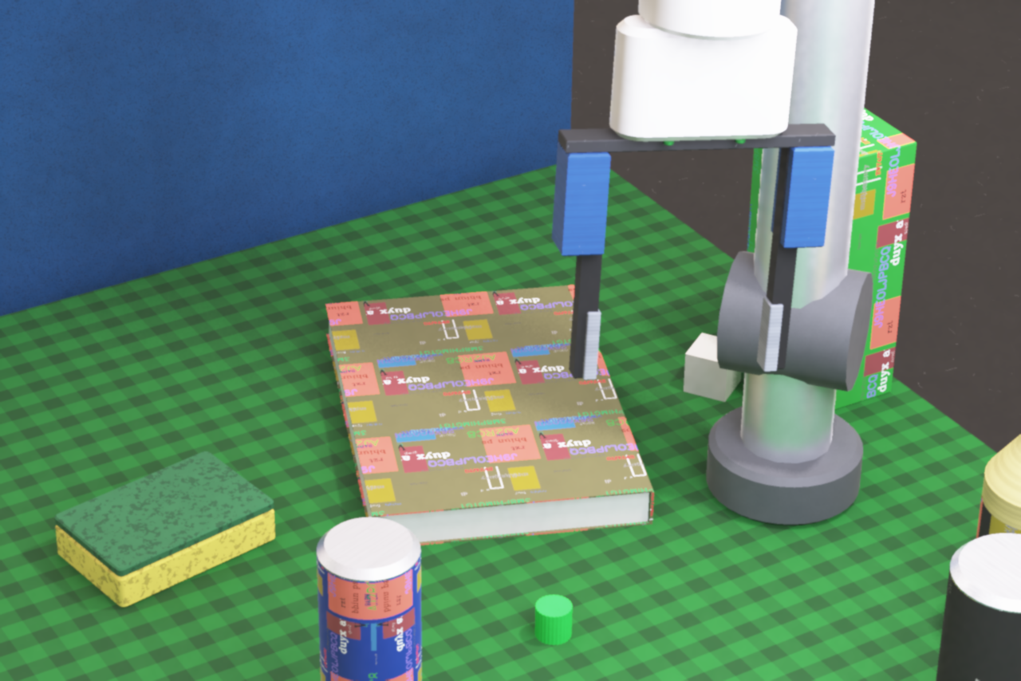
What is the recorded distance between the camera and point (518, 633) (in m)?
1.488

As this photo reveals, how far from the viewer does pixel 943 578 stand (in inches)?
60.55

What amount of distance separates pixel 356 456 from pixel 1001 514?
0.413 m

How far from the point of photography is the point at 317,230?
1.889 meters

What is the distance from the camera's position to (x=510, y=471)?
1.584 metres

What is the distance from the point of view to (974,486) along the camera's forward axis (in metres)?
1.619

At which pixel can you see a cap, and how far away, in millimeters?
[553,619], 1470 millimeters

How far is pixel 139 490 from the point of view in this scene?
1555 millimetres

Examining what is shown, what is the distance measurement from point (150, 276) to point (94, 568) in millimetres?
363

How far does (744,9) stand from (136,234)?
2.656ft

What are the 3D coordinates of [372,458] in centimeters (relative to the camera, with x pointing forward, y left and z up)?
(159.5, 8.4, -7.2)

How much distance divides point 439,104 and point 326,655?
0.695 m

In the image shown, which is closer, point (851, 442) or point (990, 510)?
point (990, 510)

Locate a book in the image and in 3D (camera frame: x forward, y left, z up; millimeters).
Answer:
(482, 418), at (1634, 17, -48)

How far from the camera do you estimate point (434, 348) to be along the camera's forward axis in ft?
5.592

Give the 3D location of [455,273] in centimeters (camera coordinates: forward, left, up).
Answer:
(183.7, 3.8, 4.7)

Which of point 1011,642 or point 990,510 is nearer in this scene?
point 1011,642

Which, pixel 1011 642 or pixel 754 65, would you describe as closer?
pixel 754 65

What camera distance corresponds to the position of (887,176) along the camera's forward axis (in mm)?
1617
